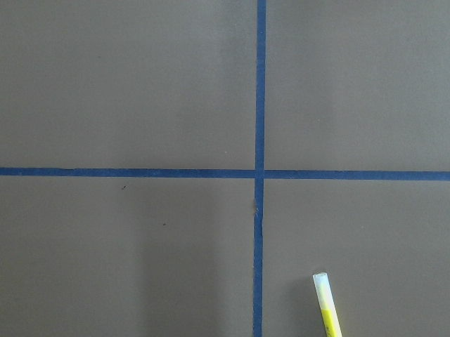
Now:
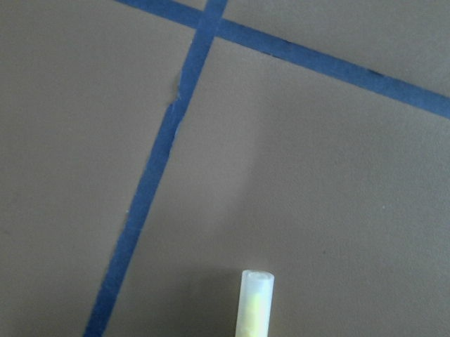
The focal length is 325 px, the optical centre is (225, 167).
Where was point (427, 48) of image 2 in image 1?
[356, 152]
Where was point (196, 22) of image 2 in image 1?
[253, 175]
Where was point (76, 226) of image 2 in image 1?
[233, 281]
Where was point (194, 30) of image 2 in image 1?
[253, 179]
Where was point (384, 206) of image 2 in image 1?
[363, 226]
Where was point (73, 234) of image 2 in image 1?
[233, 285]
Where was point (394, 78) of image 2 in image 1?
[347, 170]
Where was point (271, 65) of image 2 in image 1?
[292, 182]
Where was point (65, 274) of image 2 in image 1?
[235, 304]
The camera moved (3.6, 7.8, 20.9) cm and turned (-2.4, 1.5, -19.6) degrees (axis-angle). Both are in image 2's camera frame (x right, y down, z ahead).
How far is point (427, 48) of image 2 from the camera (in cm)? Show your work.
Same point in image 1: (356, 152)
Lens distortion: small
Without the rotation = (356, 152) rotated by (2.4, -1.5, 19.6) degrees = (346, 182)
Parallax in y = 182 − 48 = 134 px
Pixels from centre = 182 − 167 = 15 px
Depth = (focal length × move down − pixels from centre × move ahead) ÷ parallax = (325 × 7.8 − 15 × 20.9) ÷ 134 = (2535 − 313.5) ÷ 134 = 2221.5 ÷ 134 = 16.6 cm
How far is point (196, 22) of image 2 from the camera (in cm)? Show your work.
Same point in image 1: (253, 175)
Lens distortion: small
Without the rotation = (253, 175) rotated by (2.4, -1.5, 19.6) degrees = (243, 169)
Parallax in y = 169 − 22 = 147 px
Pixels from centre = 169 − 167 = 2 px
Depth = (focal length × move down − pixels from centre × move ahead) ÷ parallax = (325 × 7.8 − 2 × 20.9) ÷ 147 = (2535 − 41.8) ÷ 147 = 2493.2 ÷ 147 = 17.0 cm
